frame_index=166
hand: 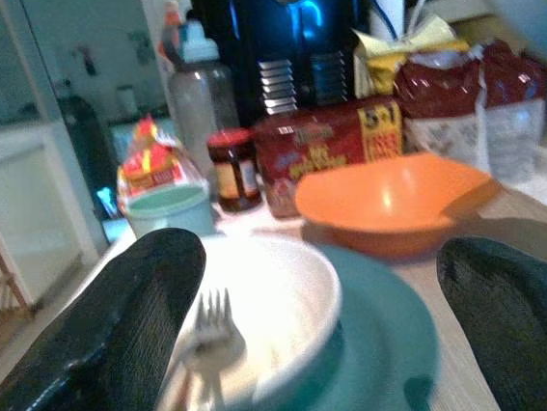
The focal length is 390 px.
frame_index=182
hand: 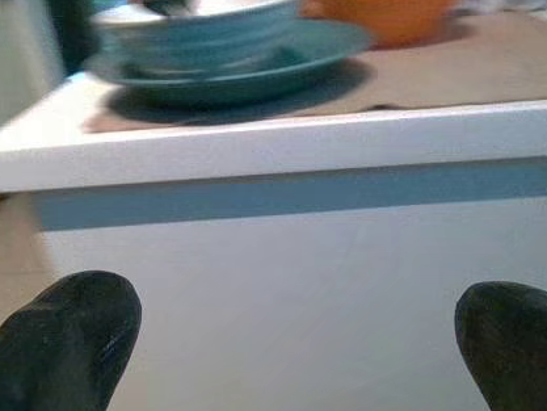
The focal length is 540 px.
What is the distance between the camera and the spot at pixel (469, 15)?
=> 49.3 cm
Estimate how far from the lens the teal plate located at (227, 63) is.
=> 35.7 cm
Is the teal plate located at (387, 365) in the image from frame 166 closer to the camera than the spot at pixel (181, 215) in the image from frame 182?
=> yep
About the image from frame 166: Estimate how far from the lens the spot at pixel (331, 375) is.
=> 22.5 cm
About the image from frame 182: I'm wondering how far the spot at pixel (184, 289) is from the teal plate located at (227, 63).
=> 15.9 cm
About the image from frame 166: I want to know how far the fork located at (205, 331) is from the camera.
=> 25.2 cm
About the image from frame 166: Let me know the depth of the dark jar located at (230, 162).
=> 51.0 cm
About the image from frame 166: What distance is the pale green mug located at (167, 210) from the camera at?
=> 36.7 cm
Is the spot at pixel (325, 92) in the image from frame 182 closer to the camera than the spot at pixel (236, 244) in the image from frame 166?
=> nope
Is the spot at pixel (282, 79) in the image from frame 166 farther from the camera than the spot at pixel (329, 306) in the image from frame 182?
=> yep
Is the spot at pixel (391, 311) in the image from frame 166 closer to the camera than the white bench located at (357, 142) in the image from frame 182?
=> yep
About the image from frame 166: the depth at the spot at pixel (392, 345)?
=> 22.4 cm
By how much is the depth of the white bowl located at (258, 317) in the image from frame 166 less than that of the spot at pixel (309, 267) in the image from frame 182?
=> 11.7 cm
